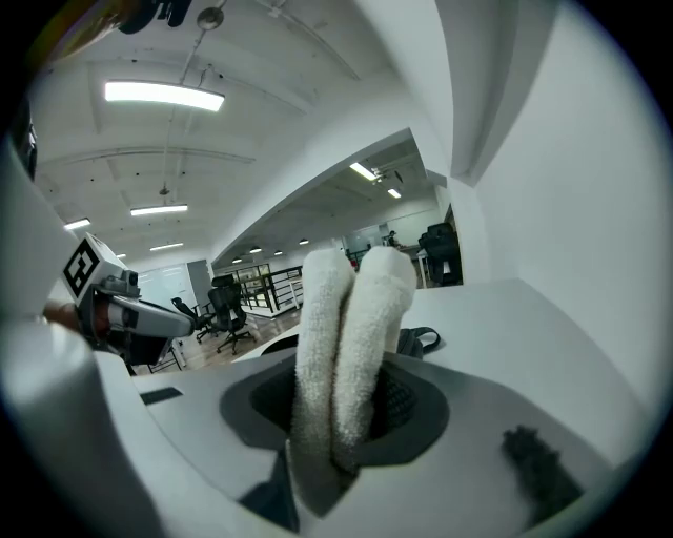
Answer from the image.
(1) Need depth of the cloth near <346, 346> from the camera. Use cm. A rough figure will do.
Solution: 7 centimeters from the camera.
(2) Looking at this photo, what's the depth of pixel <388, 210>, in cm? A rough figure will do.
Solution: Close to 553 centimeters.
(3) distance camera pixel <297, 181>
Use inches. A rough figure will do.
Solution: Approximately 85 inches.
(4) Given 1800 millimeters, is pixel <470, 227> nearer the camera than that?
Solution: Yes.
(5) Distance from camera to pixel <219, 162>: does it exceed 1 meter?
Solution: Yes.
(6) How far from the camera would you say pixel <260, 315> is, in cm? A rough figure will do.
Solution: 384 centimeters from the camera.
